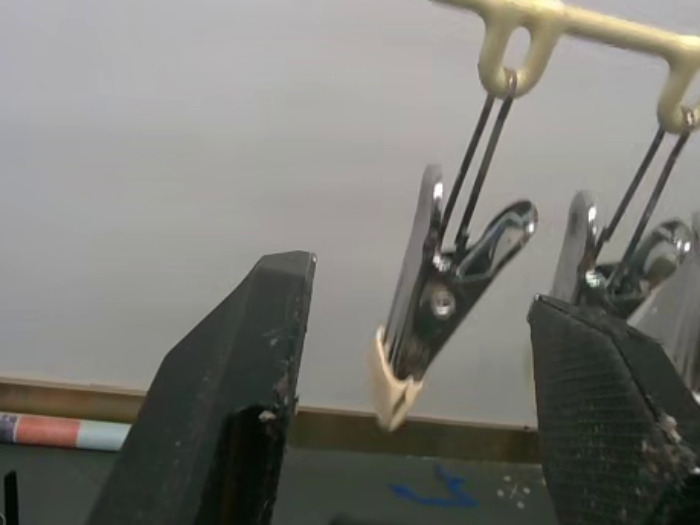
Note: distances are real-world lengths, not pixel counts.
Input: How far off is the spot at 645,388 from the spot at 192,338?
Output: 2 in.
Input: Roughly how far is the spot at 290,342 from the spot at 665,484 in the actual scene?
Output: 2 in.
Input: Quick one: depth of the spot at 162,386?
Output: 3 in.
